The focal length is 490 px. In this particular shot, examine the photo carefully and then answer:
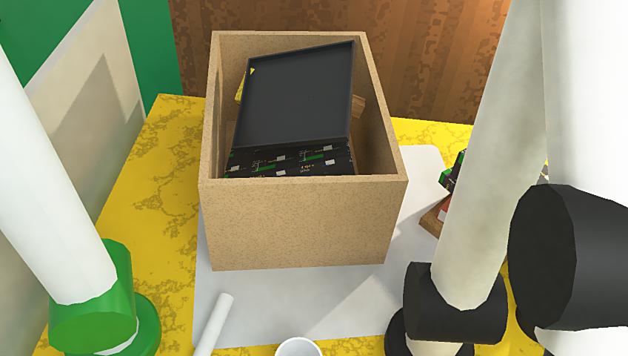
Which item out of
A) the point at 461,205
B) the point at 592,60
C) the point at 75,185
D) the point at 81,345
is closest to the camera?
the point at 592,60

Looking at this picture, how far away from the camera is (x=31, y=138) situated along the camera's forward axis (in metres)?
0.432

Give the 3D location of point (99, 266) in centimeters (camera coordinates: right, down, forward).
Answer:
(-25.3, 10.4, 58.2)

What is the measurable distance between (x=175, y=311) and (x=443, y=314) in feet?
1.400

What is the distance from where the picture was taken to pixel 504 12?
1.137 meters

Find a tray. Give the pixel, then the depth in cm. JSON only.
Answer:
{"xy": [297, 98], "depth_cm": 83.7}

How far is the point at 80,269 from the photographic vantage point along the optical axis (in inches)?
21.80

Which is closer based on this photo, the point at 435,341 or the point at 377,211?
the point at 435,341

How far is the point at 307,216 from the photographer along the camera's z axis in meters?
0.755

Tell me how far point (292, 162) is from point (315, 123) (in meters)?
0.087

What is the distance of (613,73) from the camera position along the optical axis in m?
0.330

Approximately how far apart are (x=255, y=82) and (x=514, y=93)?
53.7cm

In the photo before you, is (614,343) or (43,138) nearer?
(614,343)

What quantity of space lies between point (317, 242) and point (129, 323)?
310 mm

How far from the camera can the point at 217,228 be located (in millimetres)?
755

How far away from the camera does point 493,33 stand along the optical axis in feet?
3.858

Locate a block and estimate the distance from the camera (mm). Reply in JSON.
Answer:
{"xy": [358, 106], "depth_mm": 886}

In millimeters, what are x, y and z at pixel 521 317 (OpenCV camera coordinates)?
(337, 227, 800)

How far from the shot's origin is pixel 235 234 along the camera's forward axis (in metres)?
0.772
